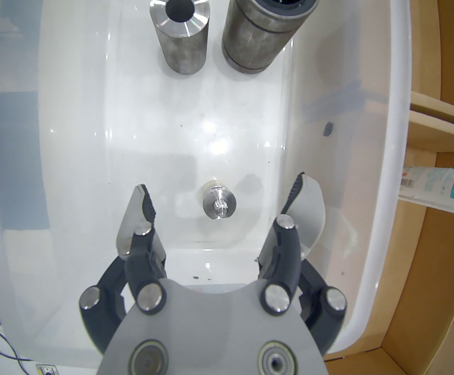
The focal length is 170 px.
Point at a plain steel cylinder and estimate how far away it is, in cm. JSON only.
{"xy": [182, 34], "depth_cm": 10.3}
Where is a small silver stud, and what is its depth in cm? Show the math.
Location: (216, 205)
Endpoints: (202, 200), (235, 199)
Size in the image = sqrt((235 - 202)^2 + (200 - 199)^2) = 33 px
Actual size: about 2.5 cm
Depth = focal length * actual size / size in the image = 170 * 2.5 / 33 = 12.9 cm
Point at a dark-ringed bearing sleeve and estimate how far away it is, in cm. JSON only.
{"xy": [263, 36], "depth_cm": 10.5}
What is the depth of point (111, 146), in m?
0.155
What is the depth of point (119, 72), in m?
0.146
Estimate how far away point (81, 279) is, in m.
0.170
